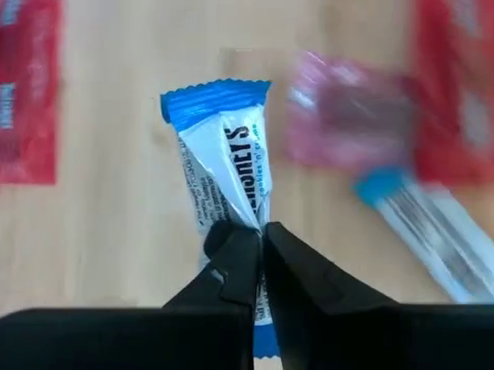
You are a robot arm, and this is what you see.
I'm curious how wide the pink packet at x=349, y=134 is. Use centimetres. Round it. I'd say 6 centimetres.
